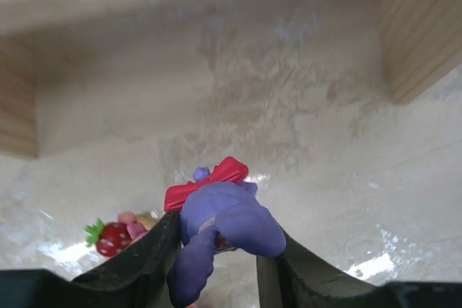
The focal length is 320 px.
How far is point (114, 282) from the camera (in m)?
0.070
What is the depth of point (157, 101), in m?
0.334
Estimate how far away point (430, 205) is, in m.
0.289
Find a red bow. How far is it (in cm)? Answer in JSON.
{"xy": [231, 171], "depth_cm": 15.6}
